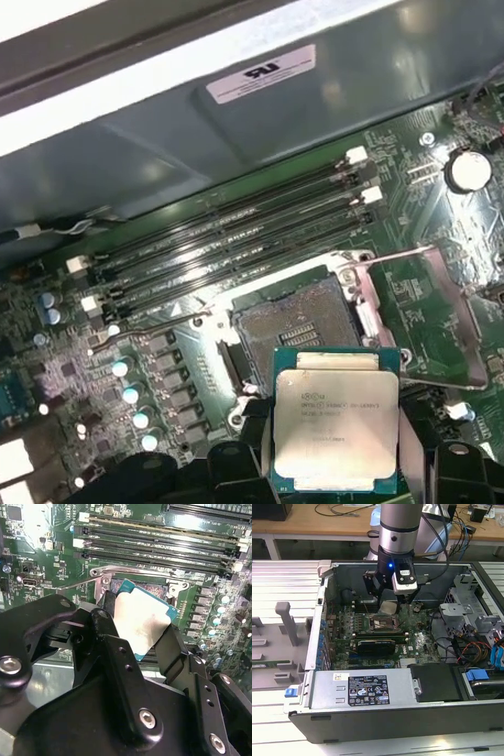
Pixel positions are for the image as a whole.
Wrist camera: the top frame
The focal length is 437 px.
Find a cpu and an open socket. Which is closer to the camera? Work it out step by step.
Cpu: at (336, 415), depth: about 14.5 cm
Open socket: at (295, 325), depth: about 23.0 cm
Depths: 14.5 < 23.0
Closer: cpu
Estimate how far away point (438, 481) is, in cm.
9.4
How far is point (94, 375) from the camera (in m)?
0.235
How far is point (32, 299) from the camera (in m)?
0.234
